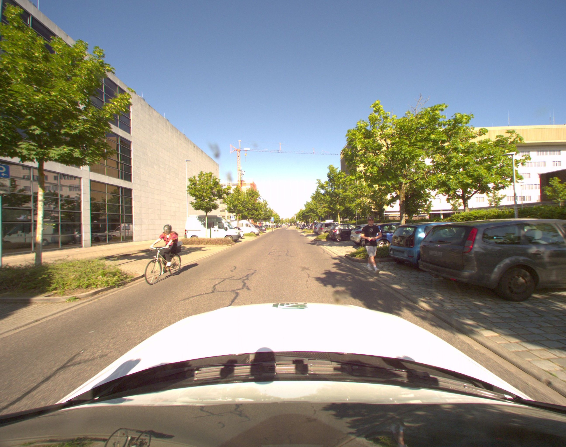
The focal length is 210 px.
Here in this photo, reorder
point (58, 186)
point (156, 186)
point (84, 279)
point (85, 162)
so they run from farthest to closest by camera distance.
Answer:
point (156, 186) > point (58, 186) > point (85, 162) > point (84, 279)

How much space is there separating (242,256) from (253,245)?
6.08 meters

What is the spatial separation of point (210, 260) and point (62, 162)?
591 cm

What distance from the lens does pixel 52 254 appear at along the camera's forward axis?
39.8 feet

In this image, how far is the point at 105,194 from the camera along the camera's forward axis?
719 inches

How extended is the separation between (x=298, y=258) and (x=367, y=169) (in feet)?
15.9

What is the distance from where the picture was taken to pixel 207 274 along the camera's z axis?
6892 mm

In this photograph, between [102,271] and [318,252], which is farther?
[318,252]

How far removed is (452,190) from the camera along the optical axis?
52.3 ft

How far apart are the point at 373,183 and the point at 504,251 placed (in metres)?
5.99

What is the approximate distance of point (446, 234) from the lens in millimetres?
4649

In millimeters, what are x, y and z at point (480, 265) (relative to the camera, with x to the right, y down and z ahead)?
(3625, 811, 3975)

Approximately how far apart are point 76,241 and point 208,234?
18283 mm

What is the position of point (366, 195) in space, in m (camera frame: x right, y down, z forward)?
(12.62, -4.22, 33.63)

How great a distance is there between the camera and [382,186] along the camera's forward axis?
10.8 metres

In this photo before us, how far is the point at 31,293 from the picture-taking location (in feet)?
16.1

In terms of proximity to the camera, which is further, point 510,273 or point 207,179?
point 207,179

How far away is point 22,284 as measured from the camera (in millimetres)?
5360

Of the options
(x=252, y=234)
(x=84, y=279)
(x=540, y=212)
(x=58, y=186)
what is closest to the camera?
(x=84, y=279)

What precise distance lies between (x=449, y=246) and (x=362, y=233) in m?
2.73

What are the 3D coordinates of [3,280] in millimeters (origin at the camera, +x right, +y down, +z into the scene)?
(-7280, 1472, 5441)

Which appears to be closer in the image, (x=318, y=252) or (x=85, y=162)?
(x=85, y=162)

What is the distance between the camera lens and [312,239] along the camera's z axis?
21471 mm
